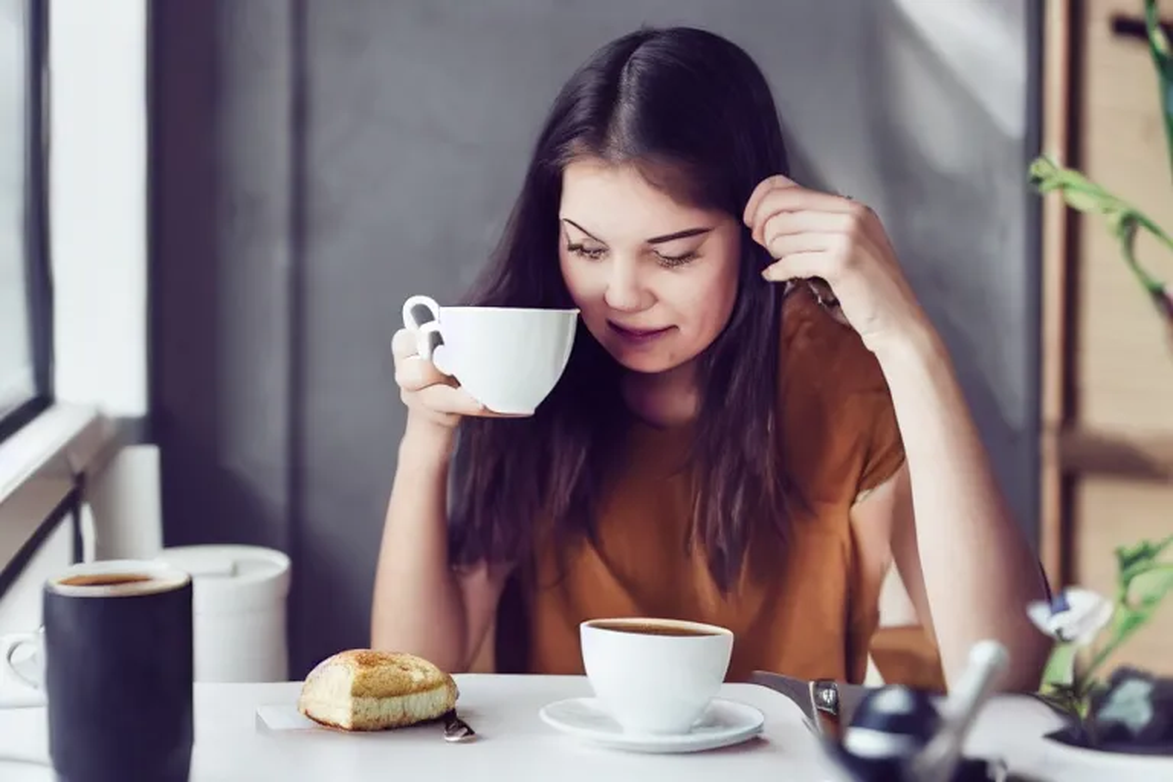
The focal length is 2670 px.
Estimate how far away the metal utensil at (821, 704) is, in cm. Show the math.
Opposite edges: (749, 679), (864, 697)
Actual size ≈ 7.2 cm
Size in the image = √((864 - 749)² + (697 - 679)²) = 116 px
Distance = focal length × actual size / size in the image = 2670 × 7.2 / 116 = 165.7 cm
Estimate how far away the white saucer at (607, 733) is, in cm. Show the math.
Opposite edges: (540, 718), (764, 721)
Actual size ≈ 13.5 cm
Size in the image = √((764 - 540)² + (721 - 718)²) = 224 px
Distance = focal length × actual size / size in the image = 2670 × 13.5 / 224 = 160.9 cm
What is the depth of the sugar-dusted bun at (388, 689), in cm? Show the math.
Opposite edges: (300, 690), (458, 690)
Actual size ≈ 9.5 cm
Size in the image = 458 - 300 = 158 px
Distance = focal length × actual size / size in the image = 2670 × 9.5 / 158 = 160.5 cm
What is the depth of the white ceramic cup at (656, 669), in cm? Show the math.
Opposite edges: (580, 649), (732, 649)
Actual size ≈ 9.1 cm
Size in the image = 732 - 580 = 152 px
Distance = focal length × actual size / size in the image = 2670 × 9.1 / 152 = 159.8 cm
